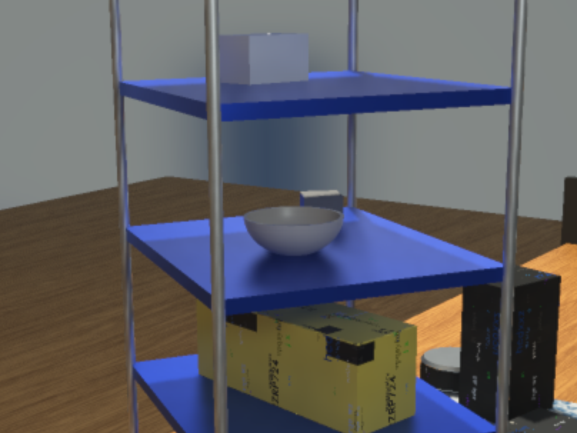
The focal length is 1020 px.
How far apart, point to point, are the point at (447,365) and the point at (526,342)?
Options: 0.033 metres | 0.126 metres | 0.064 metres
0.126 metres
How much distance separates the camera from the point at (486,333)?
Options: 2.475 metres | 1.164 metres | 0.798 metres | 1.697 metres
1.164 metres
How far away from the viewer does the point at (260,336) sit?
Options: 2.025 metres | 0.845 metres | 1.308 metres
0.845 metres
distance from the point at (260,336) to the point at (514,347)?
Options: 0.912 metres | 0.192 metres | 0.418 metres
0.418 metres
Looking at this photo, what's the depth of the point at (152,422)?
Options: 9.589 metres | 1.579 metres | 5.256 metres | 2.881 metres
2.881 metres
